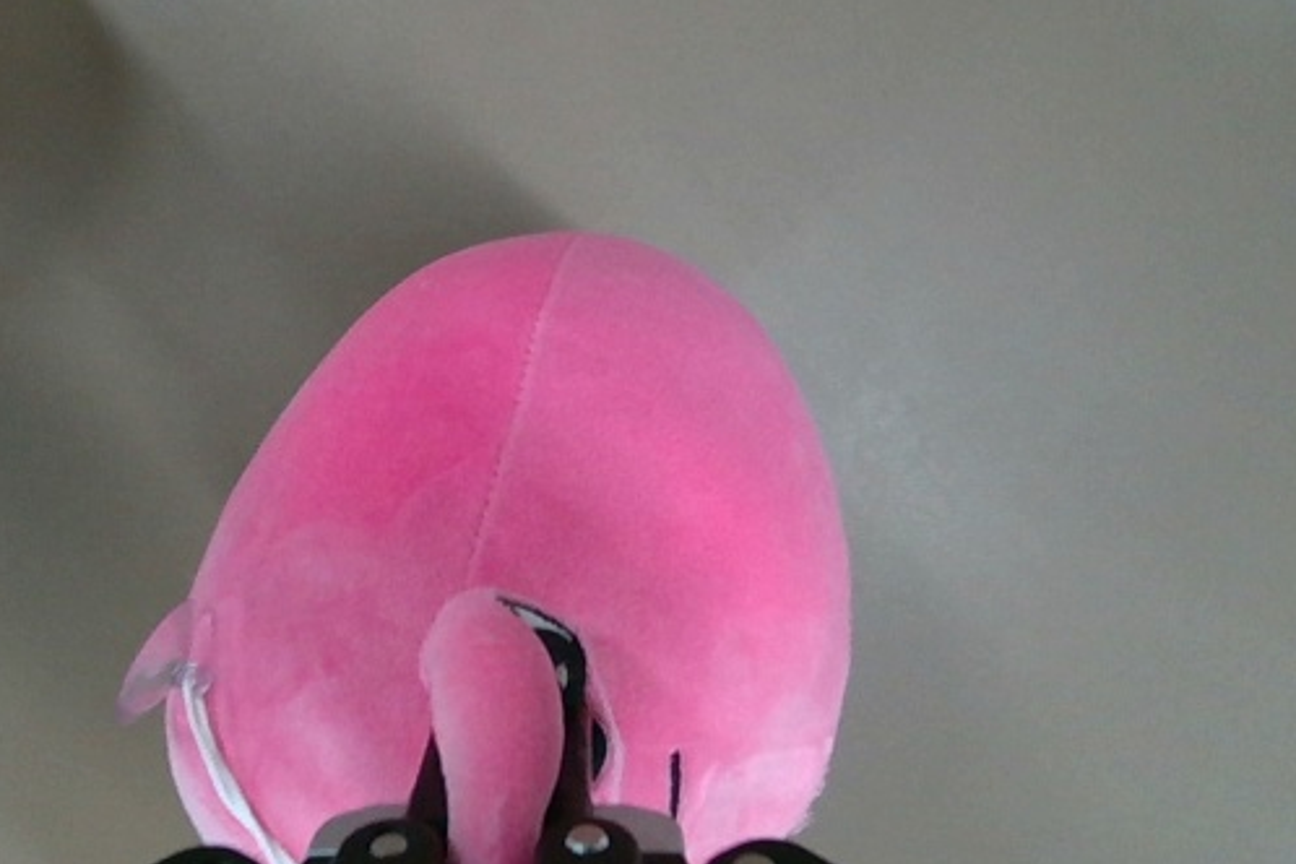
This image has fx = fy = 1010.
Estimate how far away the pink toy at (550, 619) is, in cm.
20.3
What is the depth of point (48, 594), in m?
0.479
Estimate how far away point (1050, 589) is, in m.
0.455
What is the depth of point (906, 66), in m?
0.432
